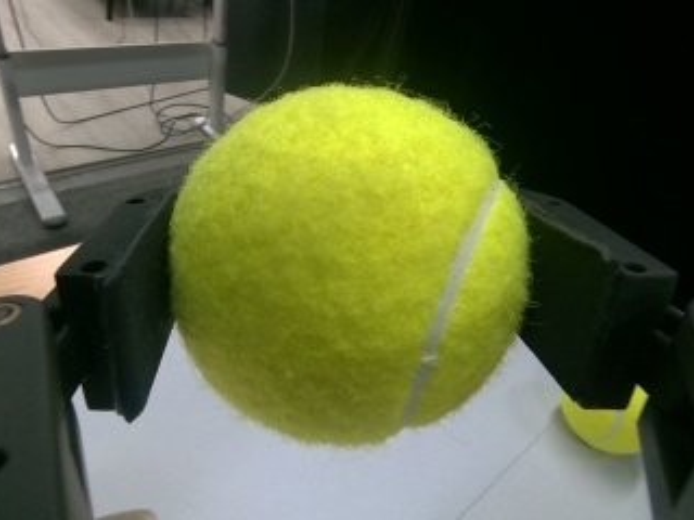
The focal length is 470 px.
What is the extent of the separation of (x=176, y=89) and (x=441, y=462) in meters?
2.479

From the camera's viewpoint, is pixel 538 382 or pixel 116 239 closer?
pixel 116 239

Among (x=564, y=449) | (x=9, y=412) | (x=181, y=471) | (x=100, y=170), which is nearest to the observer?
(x=9, y=412)

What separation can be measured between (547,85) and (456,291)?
1290 mm

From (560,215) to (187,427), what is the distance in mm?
288

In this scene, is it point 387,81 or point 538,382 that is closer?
point 538,382

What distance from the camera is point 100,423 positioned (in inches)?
11.68

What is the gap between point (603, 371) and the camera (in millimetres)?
86

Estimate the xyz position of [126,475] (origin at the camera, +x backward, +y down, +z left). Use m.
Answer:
(-0.276, 0.132, 0.135)

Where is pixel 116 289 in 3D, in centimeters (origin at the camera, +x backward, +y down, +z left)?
(-7.3, 0.5, 3.7)

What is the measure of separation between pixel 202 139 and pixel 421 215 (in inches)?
83.54

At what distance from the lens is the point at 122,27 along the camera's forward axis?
9.871 feet

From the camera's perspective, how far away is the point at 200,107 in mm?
2287

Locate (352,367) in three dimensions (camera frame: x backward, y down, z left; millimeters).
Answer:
(-77, 17, -1)

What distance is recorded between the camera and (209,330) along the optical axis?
0.085 metres

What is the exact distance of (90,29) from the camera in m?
2.850

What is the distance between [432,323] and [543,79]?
1.305 m

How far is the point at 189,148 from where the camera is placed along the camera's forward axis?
1946 mm

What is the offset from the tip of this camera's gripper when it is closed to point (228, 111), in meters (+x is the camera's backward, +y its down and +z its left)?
(-2.132, -0.716, 0.571)

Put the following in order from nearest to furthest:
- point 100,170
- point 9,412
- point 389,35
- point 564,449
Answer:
point 9,412, point 564,449, point 389,35, point 100,170

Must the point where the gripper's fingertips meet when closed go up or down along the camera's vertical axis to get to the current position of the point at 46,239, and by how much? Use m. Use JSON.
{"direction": "up", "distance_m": 0.058}

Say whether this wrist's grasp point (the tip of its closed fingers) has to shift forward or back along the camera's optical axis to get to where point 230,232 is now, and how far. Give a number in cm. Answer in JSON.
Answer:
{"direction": "back", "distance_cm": 2.8}

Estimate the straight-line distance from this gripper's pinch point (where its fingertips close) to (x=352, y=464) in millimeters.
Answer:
257

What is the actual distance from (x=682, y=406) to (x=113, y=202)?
67.93 inches

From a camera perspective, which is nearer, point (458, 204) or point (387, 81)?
point (458, 204)

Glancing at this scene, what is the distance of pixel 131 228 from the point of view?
0.087 metres

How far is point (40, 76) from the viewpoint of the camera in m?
1.415
